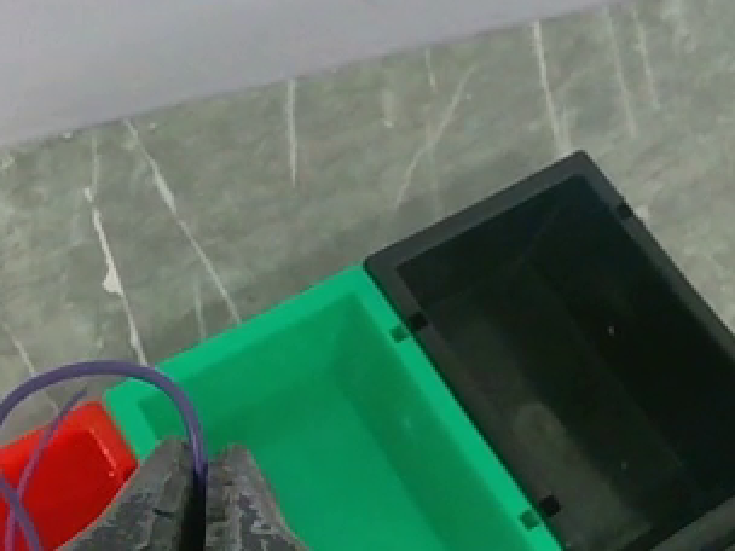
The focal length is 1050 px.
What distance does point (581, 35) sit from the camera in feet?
2.046

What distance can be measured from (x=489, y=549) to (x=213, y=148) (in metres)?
0.250

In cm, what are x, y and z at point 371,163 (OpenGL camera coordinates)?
(0.0, 5.8, -55.8)

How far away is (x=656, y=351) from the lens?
487mm

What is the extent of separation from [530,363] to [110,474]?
21.7 centimetres

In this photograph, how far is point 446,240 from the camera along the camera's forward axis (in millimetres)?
451

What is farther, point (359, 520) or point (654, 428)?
point (654, 428)

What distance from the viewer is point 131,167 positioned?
53.2 centimetres

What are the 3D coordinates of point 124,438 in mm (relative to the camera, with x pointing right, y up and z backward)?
(-93, -62, -389)

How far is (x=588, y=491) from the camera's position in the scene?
19.41 inches

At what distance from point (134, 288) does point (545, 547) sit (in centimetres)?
22.9

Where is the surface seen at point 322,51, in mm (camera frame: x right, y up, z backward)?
(-26, 119, -570)

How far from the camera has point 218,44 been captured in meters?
0.530

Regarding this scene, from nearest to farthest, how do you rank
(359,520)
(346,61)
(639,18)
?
(359,520) → (346,61) → (639,18)

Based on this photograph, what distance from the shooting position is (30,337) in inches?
18.90

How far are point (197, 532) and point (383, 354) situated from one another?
1.057 feet

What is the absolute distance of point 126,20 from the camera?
488mm

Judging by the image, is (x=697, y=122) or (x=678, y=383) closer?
(x=678, y=383)

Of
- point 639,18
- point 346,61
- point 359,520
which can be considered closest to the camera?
point 359,520

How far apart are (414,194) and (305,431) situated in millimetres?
146

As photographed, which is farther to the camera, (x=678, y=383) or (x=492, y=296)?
(x=492, y=296)

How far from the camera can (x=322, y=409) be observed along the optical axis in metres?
0.487

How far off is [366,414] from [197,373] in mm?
105
